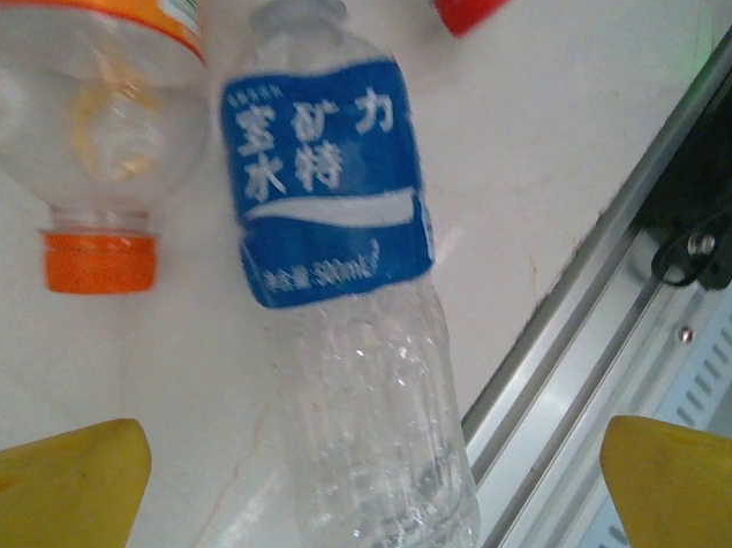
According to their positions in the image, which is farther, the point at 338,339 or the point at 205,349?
the point at 205,349

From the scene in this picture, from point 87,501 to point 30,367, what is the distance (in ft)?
0.342

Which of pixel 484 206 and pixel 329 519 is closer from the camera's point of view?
pixel 329 519

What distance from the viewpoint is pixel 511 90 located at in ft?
0.701

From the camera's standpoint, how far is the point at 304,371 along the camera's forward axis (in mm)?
136

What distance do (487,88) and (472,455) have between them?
170 mm

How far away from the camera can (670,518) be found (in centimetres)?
7.5

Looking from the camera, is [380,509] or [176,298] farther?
[176,298]

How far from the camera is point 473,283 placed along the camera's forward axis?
209 mm

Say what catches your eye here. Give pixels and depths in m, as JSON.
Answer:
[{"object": "orange-capped bottle", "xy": [100, 136], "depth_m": 0.120}, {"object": "blue-labelled bottle", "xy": [331, 205], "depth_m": 0.125}]

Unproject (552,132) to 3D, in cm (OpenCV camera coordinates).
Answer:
(9.2, -6.9, 22.2)

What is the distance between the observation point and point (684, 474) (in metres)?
0.071

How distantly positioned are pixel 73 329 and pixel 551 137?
22.2 centimetres

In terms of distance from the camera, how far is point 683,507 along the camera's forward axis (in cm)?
7.1

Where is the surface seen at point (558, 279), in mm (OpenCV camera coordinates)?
(95, 3, 224)

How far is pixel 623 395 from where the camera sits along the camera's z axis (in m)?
0.236

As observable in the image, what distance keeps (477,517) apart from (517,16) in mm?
218

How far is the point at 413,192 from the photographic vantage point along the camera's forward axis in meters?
0.138
